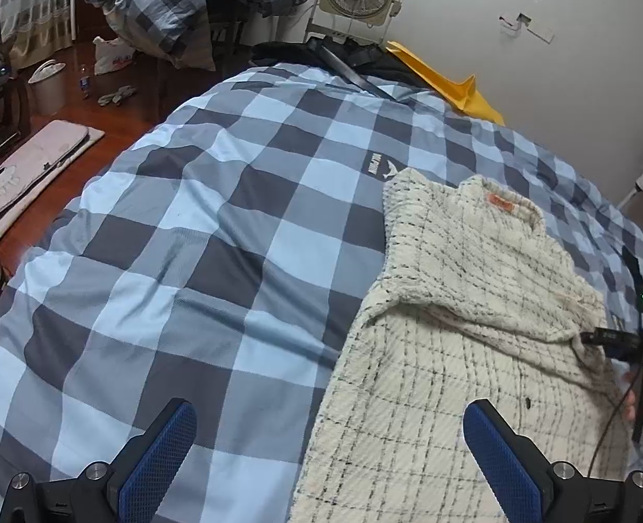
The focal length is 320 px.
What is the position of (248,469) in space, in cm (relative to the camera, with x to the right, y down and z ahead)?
(-6.4, 17.3, 22.5)

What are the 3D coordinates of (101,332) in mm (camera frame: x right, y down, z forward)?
(-219, 62, 258)

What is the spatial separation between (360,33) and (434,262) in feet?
5.56

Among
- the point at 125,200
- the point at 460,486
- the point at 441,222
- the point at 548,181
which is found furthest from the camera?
the point at 548,181

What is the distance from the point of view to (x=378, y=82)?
73.5 cm

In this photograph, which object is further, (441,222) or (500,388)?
(441,222)

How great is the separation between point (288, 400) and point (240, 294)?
11.7 cm

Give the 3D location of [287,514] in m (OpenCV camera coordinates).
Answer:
(-0.031, 0.209, 0.206)

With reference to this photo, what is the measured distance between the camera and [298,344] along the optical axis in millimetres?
302

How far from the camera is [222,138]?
1.512 ft

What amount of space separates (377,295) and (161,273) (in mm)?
230

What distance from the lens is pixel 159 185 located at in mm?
385

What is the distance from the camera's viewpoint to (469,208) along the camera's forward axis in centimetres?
47.9

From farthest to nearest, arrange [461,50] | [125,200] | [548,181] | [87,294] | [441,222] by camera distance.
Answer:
[461,50], [548,181], [441,222], [125,200], [87,294]

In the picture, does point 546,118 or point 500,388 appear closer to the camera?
point 500,388

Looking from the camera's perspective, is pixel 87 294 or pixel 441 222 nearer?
pixel 87 294

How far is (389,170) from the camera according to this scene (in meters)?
0.52

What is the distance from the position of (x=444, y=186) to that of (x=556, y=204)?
40.0 centimetres

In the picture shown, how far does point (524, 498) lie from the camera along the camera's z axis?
53 millimetres

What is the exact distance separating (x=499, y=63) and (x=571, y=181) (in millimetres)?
1292

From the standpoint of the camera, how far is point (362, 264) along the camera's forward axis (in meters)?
0.39

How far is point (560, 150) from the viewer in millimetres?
1663

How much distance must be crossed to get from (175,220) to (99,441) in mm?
257
